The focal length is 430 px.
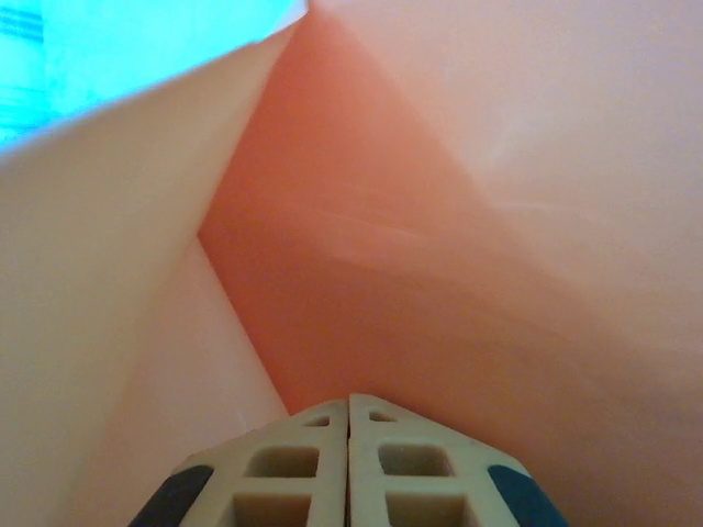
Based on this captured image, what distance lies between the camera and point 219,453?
6.8cm

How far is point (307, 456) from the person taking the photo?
0.234 ft

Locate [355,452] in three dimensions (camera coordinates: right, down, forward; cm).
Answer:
(0.1, 3.0, 6.8)

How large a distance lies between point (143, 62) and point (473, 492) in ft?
1.160

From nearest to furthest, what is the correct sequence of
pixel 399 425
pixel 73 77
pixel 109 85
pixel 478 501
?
pixel 478 501
pixel 399 425
pixel 109 85
pixel 73 77

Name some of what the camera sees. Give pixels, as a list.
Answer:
- paper [439,220]

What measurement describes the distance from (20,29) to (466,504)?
66.0 centimetres

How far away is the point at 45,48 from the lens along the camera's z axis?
1.624ft

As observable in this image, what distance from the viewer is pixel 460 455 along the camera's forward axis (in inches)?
2.64

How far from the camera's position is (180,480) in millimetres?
61

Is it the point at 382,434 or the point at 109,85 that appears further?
the point at 109,85

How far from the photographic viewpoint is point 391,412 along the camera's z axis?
0.270 feet

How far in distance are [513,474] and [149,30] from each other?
0.348 metres

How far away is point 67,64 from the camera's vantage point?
0.442 m

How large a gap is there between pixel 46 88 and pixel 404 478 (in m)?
0.627

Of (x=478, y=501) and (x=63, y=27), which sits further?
(x=63, y=27)

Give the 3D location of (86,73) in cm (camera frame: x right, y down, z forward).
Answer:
(-24.9, -17.8, 40.6)

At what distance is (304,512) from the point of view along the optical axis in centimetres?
5.8
